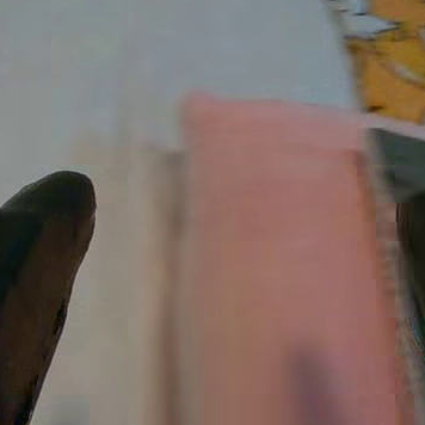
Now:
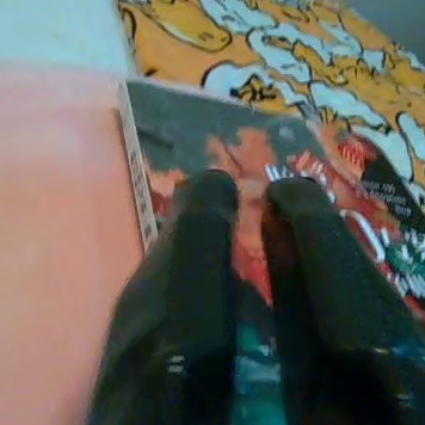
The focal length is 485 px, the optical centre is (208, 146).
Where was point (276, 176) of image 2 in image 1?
out of view
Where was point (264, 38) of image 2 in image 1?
out of view
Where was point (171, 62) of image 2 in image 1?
[395, 100]
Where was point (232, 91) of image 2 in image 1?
out of view
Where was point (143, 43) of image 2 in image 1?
[369, 80]
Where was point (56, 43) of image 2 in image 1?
[291, 77]
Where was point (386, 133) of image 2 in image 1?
out of view
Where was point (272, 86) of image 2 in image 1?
out of view
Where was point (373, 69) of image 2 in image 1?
out of view
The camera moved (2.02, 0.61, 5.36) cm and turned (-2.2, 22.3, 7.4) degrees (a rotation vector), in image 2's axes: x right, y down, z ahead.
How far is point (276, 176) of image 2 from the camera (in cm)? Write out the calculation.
In image 1: out of view, so can't triangulate
Depth by eye ≈ 19.1 cm
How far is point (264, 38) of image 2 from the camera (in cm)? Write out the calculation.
In image 1: out of view, so can't triangulate
Depth by eye ≈ 73.6 cm
